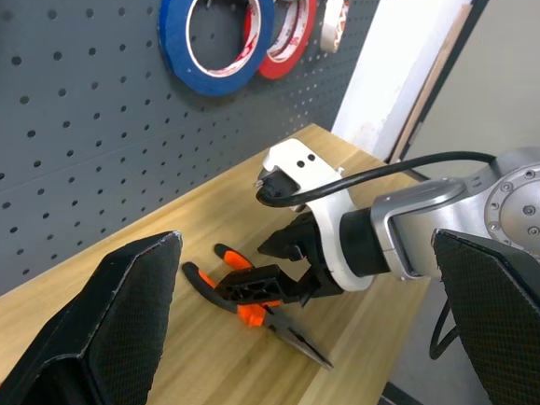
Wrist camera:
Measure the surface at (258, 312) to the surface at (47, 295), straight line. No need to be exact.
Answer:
19 centimetres
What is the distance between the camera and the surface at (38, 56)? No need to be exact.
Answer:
23 centimetres
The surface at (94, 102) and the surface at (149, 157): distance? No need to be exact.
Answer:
9 centimetres
